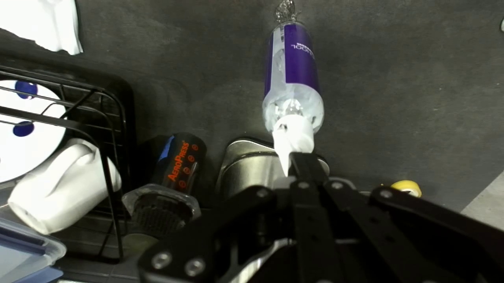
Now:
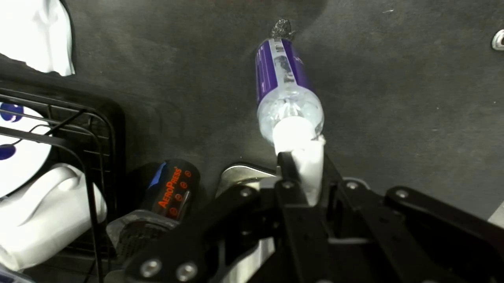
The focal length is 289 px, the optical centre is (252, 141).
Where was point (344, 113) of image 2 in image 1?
[346, 92]
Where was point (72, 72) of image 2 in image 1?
[80, 51]
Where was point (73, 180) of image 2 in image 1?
[89, 155]
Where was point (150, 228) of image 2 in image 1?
[161, 200]
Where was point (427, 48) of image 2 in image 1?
[434, 30]
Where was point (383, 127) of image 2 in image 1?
[384, 106]
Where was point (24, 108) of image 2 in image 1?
[38, 86]
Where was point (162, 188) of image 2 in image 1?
[171, 162]
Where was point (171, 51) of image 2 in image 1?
[175, 30]
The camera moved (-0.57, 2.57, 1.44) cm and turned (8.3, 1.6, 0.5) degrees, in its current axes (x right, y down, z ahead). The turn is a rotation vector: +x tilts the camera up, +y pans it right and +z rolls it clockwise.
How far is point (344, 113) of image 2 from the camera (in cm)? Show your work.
Same point in image 1: (346, 92)
Lens distortion: small
Corrected for the turn = (346, 92) rotated by (-8.3, -1.6, -0.5) degrees = (336, 134)
Parallax in y = 134 − 113 = 21 px
Pixels from centre = 134 − 141 = -7 px
Depth = (focal length × move down − pixels from centre × move ahead) ÷ parallax = (289 × 2.57 − (-7) × 1.44) ÷ 21 = (742.73 − (-10.08)) ÷ 21 = 752.81 ÷ 21 = 35.8 cm
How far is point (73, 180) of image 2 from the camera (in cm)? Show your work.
Same point in image 1: (89, 155)
Lens distortion: small
Corrected for the turn = (89, 155) rotated by (-8.3, -1.6, -0.5) degrees = (75, 200)
Parallax in y = 200 − 180 = 20 px
Pixels from centre = 200 − 141 = 59 px
Depth = (focal length × move down − pixels from centre × move ahead) ÷ parallax = (289 × 2.57 − 59 × 1.44) ÷ 20 = (742.73 − 84.96) ÷ 20 = 657.77 ÷ 20 = 32.9 cm
